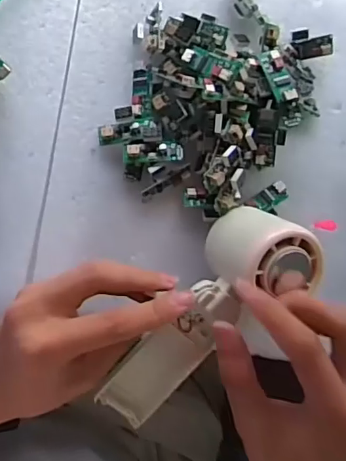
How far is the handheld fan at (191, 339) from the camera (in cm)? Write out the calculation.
Endpoints: (283, 218), (138, 428)
Real span ≈ 16.6 cm
Span in pixels = √((283 - 138)² + (428 - 218)²) = 255 px
Focal length ≈ 510 px
Depth = focal length · real span / span in pixels = 510 · 16.6 / 255 = 33.2 cm
